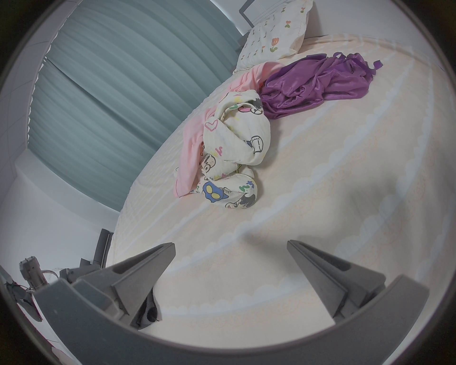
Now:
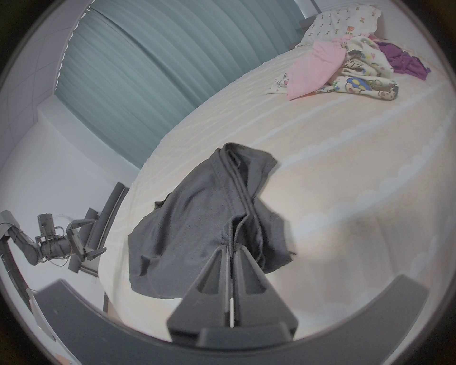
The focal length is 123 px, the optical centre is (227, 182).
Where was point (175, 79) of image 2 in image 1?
[131, 126]
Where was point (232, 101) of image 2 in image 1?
[164, 169]
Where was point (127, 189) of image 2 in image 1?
[111, 234]
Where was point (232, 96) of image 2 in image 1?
[167, 157]
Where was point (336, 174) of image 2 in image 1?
[173, 290]
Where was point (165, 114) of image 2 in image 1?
[130, 159]
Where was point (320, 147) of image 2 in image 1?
[173, 267]
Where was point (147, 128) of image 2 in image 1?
[117, 174]
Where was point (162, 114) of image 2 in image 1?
[127, 160]
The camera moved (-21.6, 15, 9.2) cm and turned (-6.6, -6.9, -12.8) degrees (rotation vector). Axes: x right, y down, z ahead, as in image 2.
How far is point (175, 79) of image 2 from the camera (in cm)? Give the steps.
Match in image 1: (131, 126)
Lens distortion: too large to triangulate
Depth: about 106.8 cm
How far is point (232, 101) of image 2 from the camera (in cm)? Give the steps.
Match in image 1: (164, 169)
Lens distortion: too large to triangulate
Depth: about 44.0 cm
